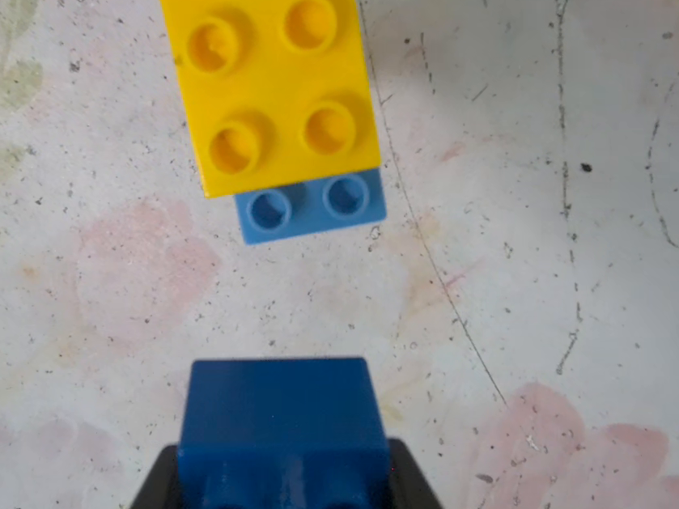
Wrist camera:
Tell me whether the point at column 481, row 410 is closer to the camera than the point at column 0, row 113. no
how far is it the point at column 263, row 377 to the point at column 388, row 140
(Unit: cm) 12.9 centimetres
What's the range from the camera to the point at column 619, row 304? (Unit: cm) 23.1 centimetres
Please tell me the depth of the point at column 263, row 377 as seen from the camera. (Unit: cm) 9.9 centimetres
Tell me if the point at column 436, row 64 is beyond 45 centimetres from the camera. no
